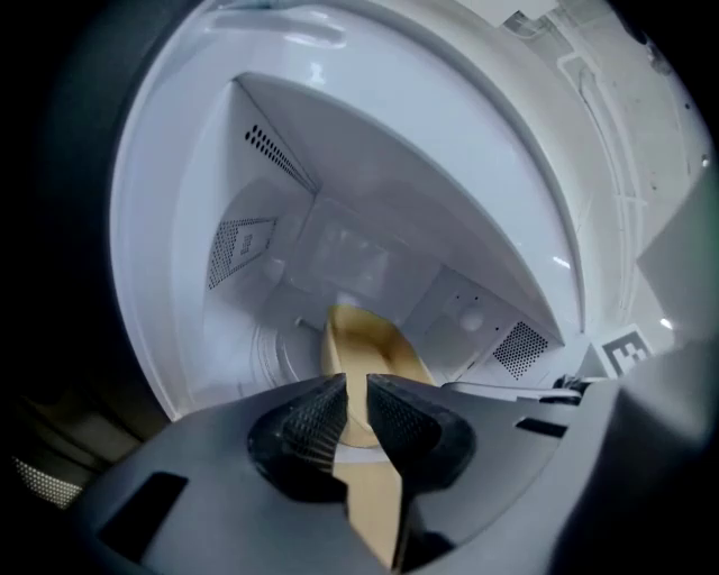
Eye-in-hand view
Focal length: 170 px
The point at <439, 337> is at a depth of 0.291 m.
In camera coordinates, the point at <388, 268> has a depth of 0.338 m.
The depth of the point at <317, 329> is 0.253 m.
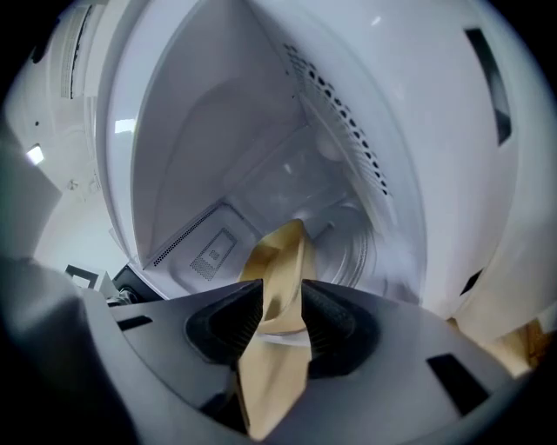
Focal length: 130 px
The point at <220, 220> is at a depth of 0.351 m.
In camera coordinates, the point at <317, 246> has a depth of 0.222 m.
The depth of the point at <332, 302> is 0.064 m.
